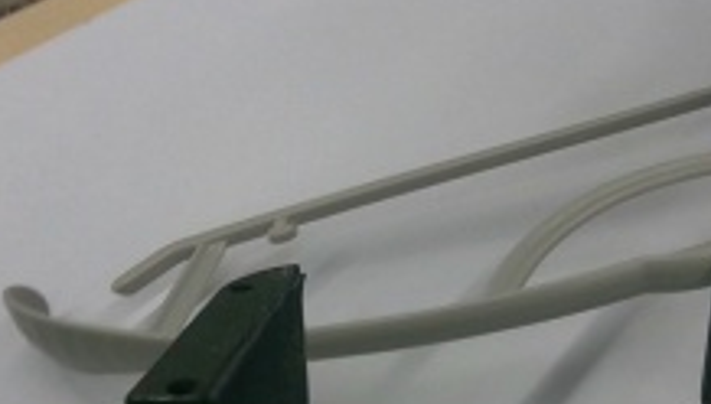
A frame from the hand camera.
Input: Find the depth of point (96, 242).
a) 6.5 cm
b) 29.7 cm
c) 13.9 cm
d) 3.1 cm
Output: b
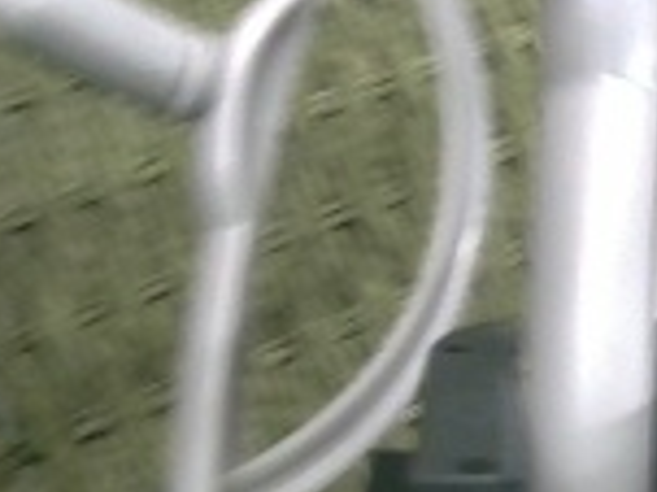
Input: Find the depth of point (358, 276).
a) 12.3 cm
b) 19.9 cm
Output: b
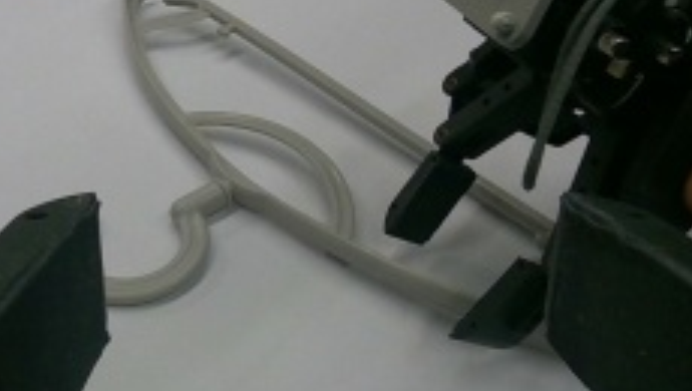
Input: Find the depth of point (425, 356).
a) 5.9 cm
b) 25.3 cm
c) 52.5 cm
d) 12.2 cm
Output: b
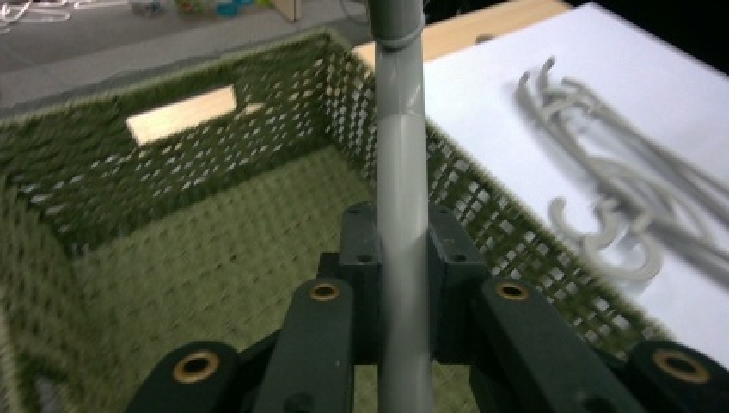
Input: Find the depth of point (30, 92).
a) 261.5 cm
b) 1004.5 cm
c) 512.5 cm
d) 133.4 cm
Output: d
